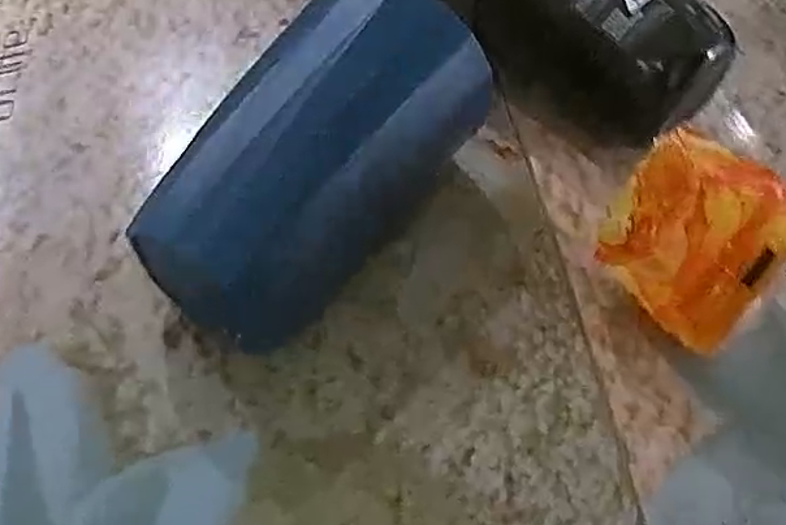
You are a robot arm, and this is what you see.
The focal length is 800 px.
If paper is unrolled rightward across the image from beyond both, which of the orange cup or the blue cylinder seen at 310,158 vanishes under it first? The blue cylinder
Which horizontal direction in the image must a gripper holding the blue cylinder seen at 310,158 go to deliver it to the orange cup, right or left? Right
